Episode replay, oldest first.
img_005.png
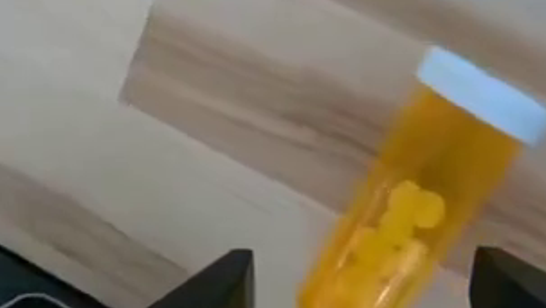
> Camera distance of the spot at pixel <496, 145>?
11.2cm
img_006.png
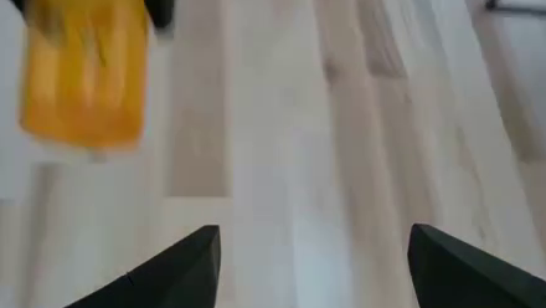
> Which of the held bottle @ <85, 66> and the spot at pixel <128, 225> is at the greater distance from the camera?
the spot at pixel <128, 225>
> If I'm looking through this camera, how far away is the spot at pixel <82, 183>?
27.7cm
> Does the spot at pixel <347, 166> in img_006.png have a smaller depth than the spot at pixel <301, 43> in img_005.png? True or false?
false
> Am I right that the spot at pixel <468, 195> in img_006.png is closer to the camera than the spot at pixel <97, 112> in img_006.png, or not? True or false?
false
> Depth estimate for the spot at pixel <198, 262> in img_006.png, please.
8.4cm
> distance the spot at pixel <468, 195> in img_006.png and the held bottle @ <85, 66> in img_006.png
31.5cm
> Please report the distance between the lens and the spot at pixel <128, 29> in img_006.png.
13.5cm
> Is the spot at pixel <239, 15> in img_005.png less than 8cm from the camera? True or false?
false
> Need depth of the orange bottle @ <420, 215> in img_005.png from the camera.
11.3cm
